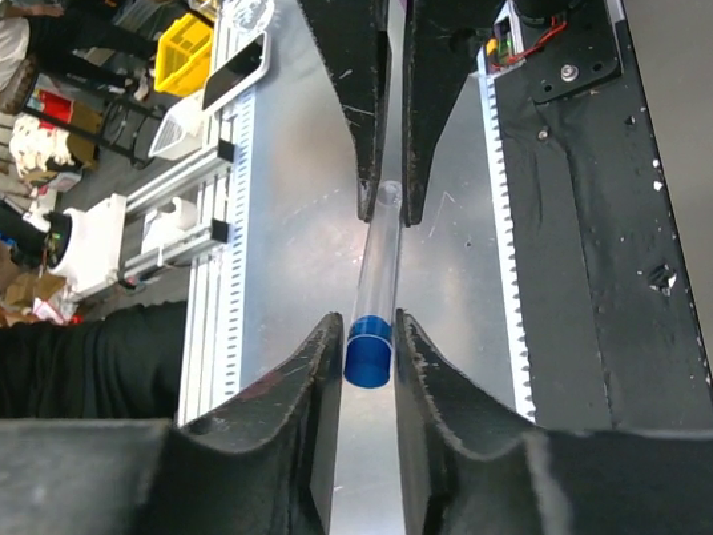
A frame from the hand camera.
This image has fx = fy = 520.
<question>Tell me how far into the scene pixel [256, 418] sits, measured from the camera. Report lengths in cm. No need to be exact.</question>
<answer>approximately 8 cm</answer>
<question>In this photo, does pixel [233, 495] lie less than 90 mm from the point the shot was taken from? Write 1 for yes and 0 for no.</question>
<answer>1</answer>
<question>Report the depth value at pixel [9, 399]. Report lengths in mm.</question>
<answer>approximately 879 mm</answer>
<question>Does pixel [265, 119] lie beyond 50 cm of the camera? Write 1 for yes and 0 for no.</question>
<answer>1</answer>
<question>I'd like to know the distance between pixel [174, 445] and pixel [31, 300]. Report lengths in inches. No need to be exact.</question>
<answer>approximately 143 in</answer>
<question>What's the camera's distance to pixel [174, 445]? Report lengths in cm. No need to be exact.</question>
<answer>approximately 3 cm</answer>
